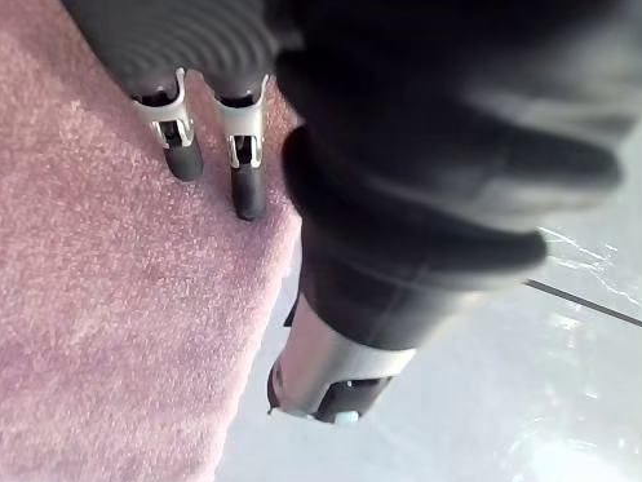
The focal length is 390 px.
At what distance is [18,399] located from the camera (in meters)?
0.17

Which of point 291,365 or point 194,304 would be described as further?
point 194,304

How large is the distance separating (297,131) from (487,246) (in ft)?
0.15

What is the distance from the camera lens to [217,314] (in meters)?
0.20

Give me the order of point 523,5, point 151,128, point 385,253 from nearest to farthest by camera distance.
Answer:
point 523,5 < point 385,253 < point 151,128

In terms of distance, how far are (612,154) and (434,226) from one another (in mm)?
33

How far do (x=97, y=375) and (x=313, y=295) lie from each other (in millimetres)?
158

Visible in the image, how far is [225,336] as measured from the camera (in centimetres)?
20.5

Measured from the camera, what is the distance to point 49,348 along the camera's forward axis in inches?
6.84

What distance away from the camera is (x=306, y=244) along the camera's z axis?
8.4 cm

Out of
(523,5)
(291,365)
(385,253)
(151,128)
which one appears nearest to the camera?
(523,5)

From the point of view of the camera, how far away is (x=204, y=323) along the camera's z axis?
0.659ft

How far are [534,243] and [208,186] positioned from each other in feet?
0.52

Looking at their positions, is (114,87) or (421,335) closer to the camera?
(421,335)

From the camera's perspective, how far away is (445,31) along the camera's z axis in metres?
0.04

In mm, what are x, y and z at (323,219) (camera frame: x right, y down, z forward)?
(0, -4, 74)

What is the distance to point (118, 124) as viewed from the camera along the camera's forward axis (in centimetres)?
17.8

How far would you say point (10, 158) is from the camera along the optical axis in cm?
16.4

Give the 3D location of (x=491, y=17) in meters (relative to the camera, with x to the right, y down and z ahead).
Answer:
(0.018, -0.024, 0.043)

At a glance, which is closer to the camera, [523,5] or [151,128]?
[523,5]

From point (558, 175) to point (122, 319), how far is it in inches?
7.47

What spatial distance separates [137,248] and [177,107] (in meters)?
0.08

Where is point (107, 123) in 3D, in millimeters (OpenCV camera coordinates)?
(-100, -55, 176)
